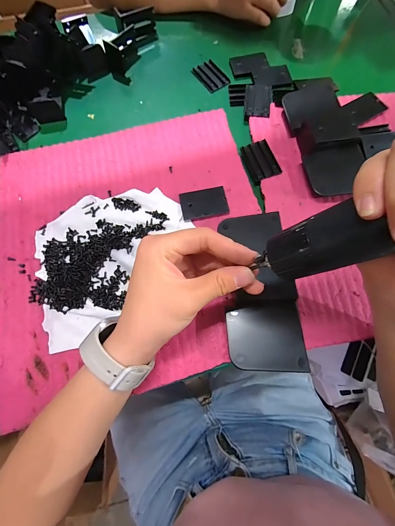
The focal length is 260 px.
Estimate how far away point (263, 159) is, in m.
0.322
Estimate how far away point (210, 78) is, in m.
0.381
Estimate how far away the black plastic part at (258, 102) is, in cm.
36.1
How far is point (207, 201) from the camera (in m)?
0.305
